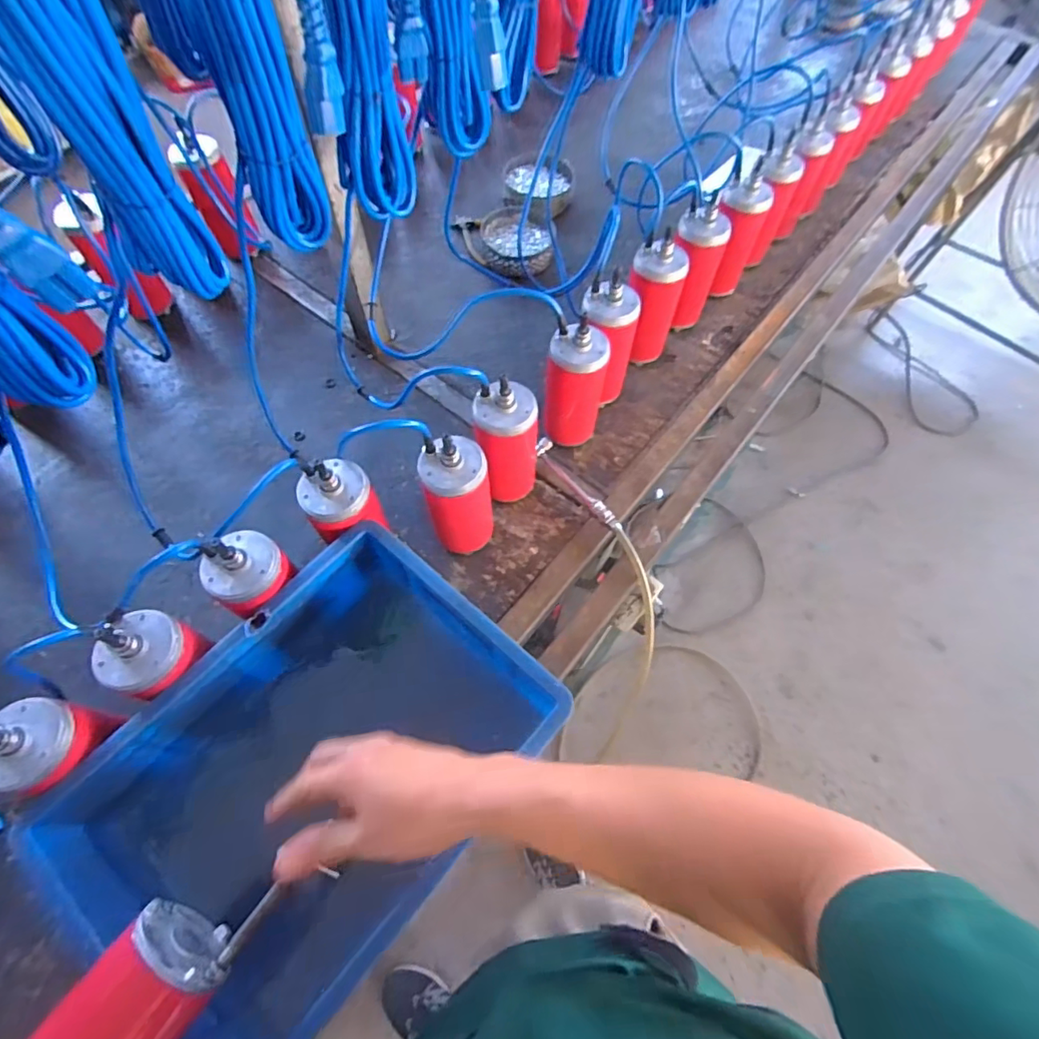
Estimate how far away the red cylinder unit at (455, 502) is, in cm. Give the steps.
Opposite edges: (448, 435), (463, 554)
Real size ≈ 14.7 cm
Size in pixels = sqrt((463 - 448)^2 + (554 - 435)^2) = 120 px
Focal length ≈ 540 px
Distance = focal length * real size / size in pixels = 540 * 14.7 / 120 = 66.2 cm
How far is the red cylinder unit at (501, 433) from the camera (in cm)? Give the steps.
Opposite edges: (504, 377), (504, 504)
Real size ≈ 16.2 cm
Size in pixels = 504 - 377 = 127 px
Distance = focal length * real size / size in pixels = 540 * 16.2 / 127 = 68.9 cm
